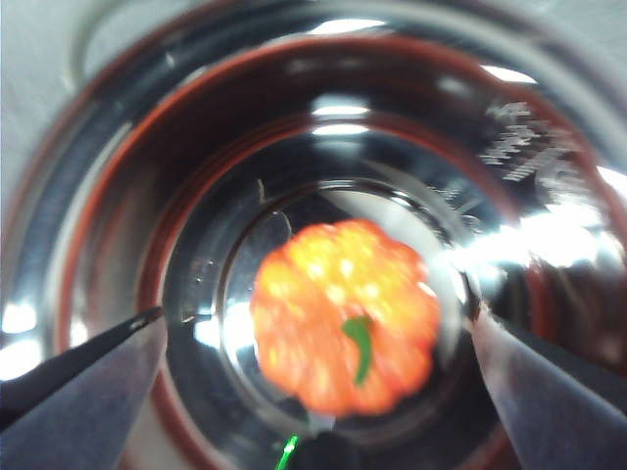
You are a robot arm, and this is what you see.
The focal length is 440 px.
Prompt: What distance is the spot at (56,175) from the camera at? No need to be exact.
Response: 16cm.

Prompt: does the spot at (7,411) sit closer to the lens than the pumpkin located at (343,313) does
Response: Yes.

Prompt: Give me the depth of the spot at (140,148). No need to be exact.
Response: 17cm.

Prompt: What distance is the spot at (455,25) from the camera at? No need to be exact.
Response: 16cm.

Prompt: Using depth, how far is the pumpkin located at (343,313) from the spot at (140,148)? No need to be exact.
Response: 10cm.

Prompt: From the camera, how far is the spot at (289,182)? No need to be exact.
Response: 24cm.

